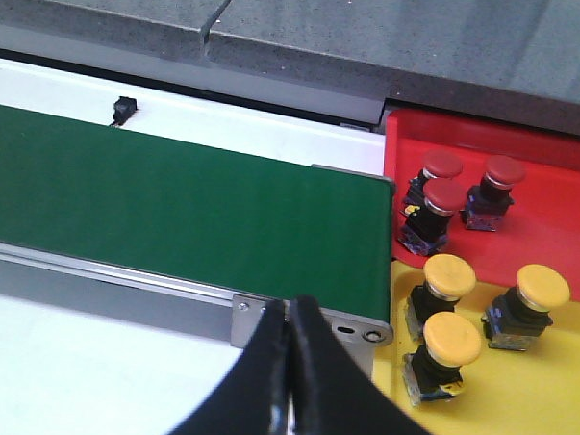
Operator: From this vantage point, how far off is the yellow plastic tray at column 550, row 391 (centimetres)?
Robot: 37.7
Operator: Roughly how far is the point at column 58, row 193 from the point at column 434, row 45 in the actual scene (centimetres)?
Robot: 45.3
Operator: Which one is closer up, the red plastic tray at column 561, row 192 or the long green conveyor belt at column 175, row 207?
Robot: long green conveyor belt
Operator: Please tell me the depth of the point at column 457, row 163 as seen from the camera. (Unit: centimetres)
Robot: 44.3
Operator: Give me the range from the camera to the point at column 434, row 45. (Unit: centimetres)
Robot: 57.7
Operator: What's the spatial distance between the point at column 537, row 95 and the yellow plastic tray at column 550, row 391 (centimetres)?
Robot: 30.8
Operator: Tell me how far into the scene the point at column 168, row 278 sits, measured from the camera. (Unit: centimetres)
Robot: 33.4
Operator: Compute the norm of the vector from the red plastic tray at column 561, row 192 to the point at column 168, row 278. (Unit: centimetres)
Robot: 45.5
